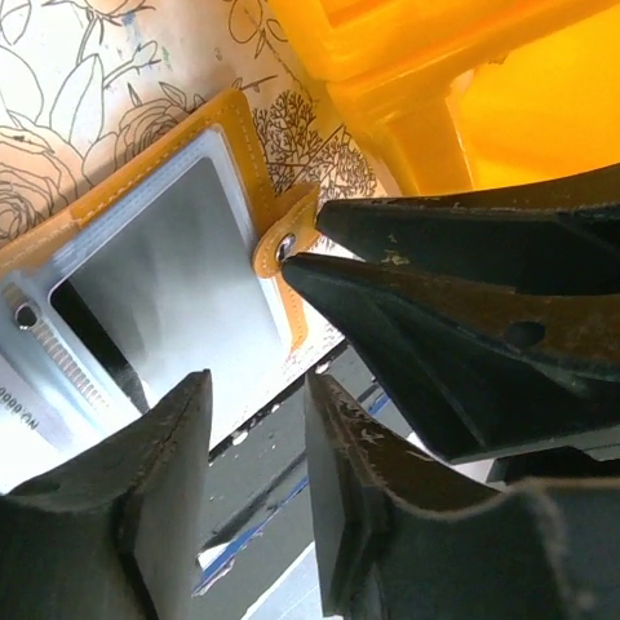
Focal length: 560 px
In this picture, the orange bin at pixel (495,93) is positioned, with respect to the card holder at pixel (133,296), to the right.
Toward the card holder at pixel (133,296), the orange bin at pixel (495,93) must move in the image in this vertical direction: down.
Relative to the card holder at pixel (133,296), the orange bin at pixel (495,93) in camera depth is farther.
